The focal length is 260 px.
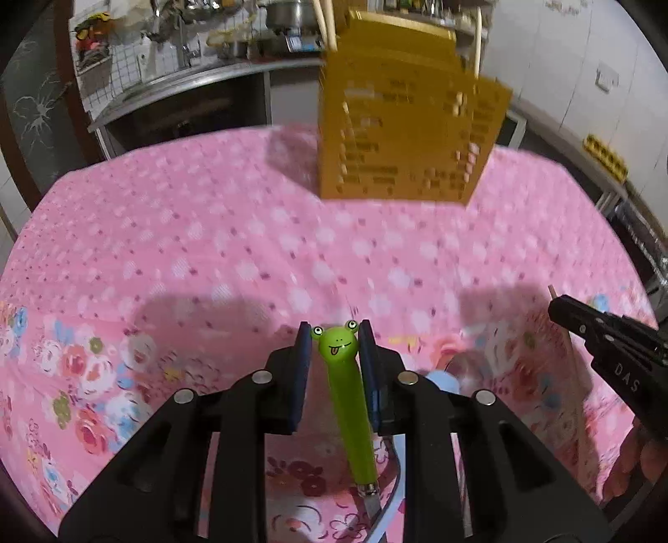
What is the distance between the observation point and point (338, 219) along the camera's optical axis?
20.6 cm

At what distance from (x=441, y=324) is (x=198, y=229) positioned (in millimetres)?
195

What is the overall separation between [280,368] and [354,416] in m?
0.04

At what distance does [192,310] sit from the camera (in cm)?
14.9

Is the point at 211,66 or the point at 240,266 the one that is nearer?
the point at 240,266

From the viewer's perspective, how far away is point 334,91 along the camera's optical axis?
5.66 inches

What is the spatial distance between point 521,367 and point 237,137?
37.9 centimetres

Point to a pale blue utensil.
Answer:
(445, 382)

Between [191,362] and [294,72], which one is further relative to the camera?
[294,72]

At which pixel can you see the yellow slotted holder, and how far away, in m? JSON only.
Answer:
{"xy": [401, 125], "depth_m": 0.168}

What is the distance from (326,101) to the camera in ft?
0.49

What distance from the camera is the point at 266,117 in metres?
0.83

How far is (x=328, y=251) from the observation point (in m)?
0.18

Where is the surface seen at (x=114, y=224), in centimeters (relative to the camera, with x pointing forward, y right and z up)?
(18.9, -22.3, 4.3)

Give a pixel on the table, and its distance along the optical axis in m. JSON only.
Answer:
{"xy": [209, 251], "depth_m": 0.177}

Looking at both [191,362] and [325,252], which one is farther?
[325,252]

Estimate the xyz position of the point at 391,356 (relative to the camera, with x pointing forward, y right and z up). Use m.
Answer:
(0.090, 0.021, -0.033)

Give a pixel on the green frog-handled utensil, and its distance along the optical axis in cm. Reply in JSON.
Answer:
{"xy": [349, 401], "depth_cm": 10.2}

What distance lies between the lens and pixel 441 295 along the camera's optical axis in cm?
16.8

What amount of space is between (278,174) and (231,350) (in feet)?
0.56

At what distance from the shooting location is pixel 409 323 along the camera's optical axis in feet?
0.51
